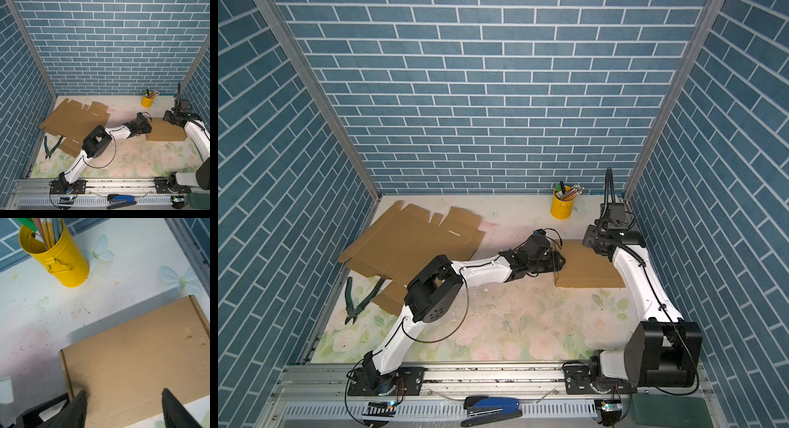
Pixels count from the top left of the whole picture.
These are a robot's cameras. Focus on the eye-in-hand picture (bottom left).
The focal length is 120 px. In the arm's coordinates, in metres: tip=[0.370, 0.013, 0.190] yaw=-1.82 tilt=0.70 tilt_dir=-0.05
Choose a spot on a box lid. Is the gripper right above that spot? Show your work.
Box lid: at (142, 354)
Going straight down, the gripper lands at: (132, 373)
Gap right in the image ≈ 0.019 m
Gap up in the image ≈ 0.031 m
Image right, in the arm's axes = (cos(yaw), sin(yaw)) = (cos(-1.82), sin(-1.82)) = (-0.247, -0.969)
Image up, in the arm's axes = (-sin(yaw), cos(yaw)) = (0.969, -0.247)
Move = gap right × image right + gap up × image up = 0.019 × (-0.247, -0.969) + 0.031 × (0.969, -0.247) = (0.025, -0.026) m
New position = tip + move = (0.370, 0.013) + (0.025, -0.026) = (0.395, -0.013) m
Distance to move = √(0.025² + (-0.026)²) = 0.036 m
Lined up (within 0.02 m)? 0.036 ≥ 0.02, so no
